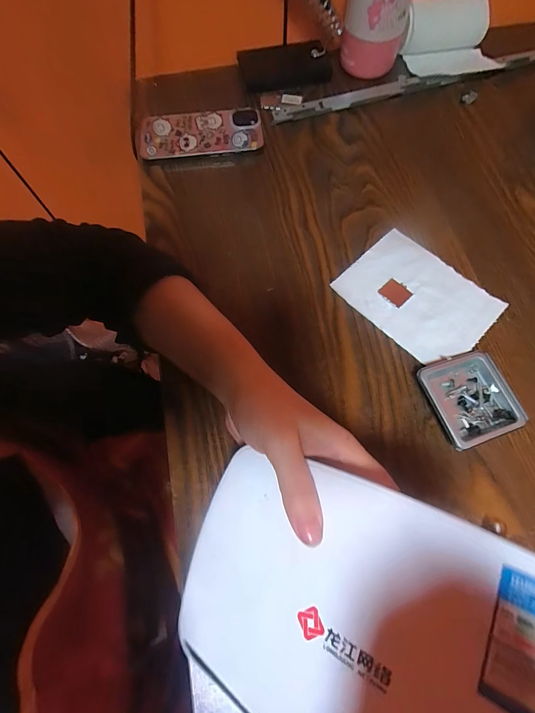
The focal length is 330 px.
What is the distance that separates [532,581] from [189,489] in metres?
0.219

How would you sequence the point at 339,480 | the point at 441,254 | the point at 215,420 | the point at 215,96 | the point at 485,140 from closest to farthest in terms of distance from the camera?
the point at 339,480 → the point at 215,420 → the point at 441,254 → the point at 485,140 → the point at 215,96

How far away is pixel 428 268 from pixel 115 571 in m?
0.387

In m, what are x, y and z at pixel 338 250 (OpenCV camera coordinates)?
(0.073, -0.109, 0.343)

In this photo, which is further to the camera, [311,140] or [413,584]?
[311,140]

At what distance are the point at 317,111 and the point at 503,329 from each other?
33.2cm

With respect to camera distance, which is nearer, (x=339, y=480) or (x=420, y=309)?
(x=339, y=480)

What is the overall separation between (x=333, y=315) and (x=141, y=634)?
1.132 ft

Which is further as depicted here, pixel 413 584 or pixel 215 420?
pixel 215 420

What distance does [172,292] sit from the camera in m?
0.256

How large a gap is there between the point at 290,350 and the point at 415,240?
0.176m

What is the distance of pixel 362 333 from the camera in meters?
0.312

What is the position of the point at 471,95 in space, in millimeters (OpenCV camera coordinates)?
(248, -318, 404)

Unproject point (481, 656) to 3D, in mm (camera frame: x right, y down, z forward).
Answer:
(79, 111, 123)

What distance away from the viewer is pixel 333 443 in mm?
188

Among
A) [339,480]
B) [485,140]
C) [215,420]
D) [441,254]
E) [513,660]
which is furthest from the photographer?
[485,140]

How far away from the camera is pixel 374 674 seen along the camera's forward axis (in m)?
0.137

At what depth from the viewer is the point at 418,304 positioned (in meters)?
0.318

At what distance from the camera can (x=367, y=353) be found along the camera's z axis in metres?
0.304

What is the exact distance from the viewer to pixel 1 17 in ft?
1.164

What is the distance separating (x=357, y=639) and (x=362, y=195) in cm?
37.8

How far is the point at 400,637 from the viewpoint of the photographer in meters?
0.137

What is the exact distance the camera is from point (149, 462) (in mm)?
445
